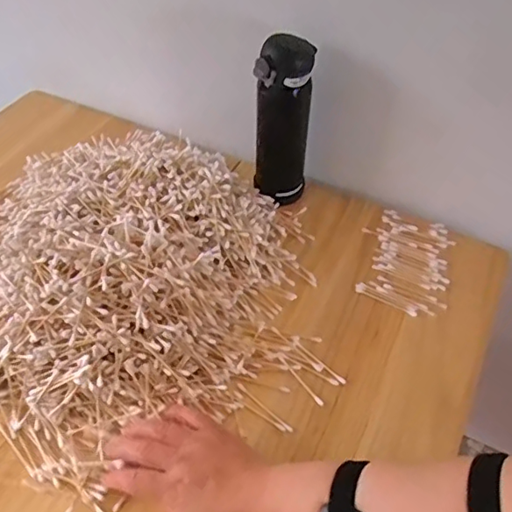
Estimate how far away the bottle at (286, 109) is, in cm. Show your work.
Edge pixels: (292, 34), (277, 202)
Real size ≈ 20.8 cm
Size in pixels = √((292 − 277)² + (202 − 34)²) = 169 px
Focal length ≈ 540 px
Distance = focal length × real size ÷ size in pixels = 540 × 20.8 ÷ 169 = 66.5 cm
